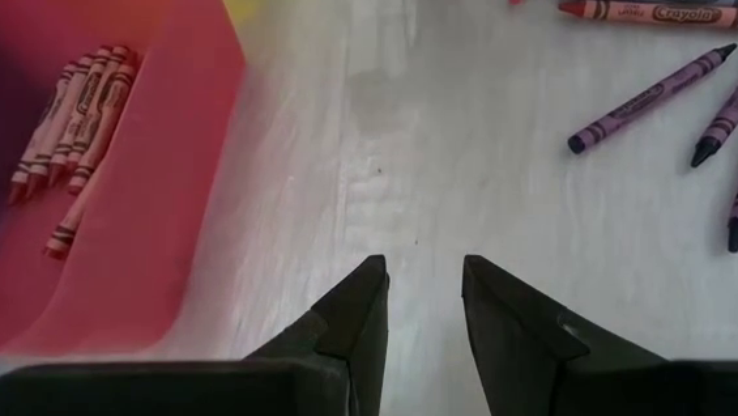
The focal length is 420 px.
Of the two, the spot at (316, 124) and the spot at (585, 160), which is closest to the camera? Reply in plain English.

Depth-wise, of the spot at (316, 124) and the spot at (585, 160), the nearer is the spot at (585, 160).

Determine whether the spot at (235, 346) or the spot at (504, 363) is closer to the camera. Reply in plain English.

Between the spot at (235, 346) and the spot at (504, 363), the one that comes first in depth is the spot at (504, 363).

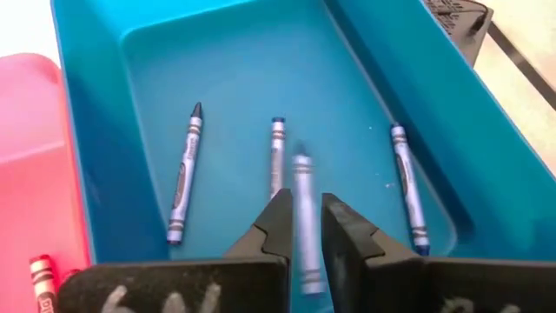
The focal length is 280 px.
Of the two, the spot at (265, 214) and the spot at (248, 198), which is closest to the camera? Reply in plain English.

Depth-wise, of the spot at (265, 214) and the spot at (248, 198), the nearer is the spot at (265, 214).

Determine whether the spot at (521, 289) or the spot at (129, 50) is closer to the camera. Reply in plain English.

Between the spot at (521, 289) and the spot at (129, 50), the one that comes first in depth is the spot at (521, 289).

